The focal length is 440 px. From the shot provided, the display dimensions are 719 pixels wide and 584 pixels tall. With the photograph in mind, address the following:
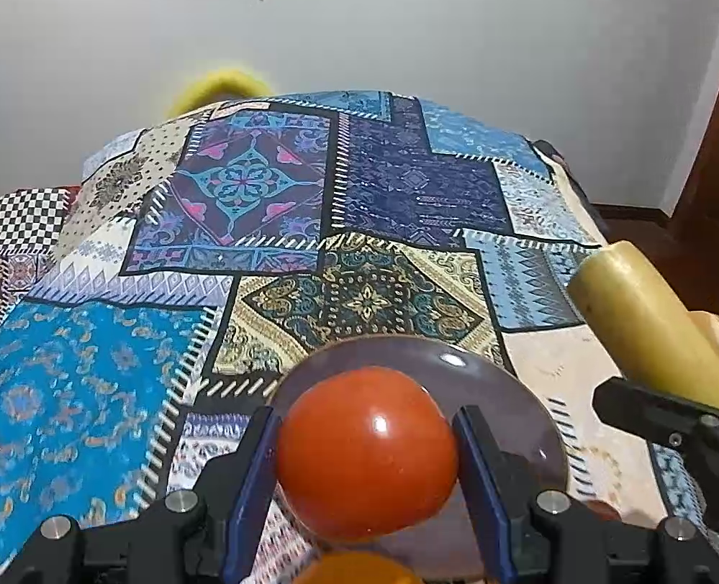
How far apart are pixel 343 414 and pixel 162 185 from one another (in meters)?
0.429

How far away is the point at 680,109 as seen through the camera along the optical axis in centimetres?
156.1

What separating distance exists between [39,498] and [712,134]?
97.13 inches

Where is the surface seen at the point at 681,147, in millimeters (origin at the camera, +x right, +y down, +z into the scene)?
(1611, -746, 1708)

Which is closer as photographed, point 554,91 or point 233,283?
point 233,283

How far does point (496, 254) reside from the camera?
1.484 ft

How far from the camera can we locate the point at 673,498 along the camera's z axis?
23.3 centimetres

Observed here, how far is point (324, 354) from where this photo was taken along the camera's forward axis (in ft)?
1.015

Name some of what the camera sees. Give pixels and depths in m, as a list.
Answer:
- purple plate (519, 409): 0.290 m
- red tomato (365, 452): 0.091 m
- patchwork quilt (80, 372): 0.280 m

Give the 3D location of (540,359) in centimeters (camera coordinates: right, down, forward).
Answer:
(14.9, 5.6, 34.2)

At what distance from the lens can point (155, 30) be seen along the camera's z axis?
1.016 m

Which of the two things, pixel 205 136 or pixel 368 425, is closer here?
pixel 368 425

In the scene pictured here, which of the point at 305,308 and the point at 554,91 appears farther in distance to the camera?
the point at 554,91

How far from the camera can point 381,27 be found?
1176 millimetres

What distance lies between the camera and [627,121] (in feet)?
5.141

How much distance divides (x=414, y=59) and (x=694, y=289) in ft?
5.166

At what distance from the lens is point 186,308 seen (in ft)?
1.169

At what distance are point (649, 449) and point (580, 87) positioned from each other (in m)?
1.605
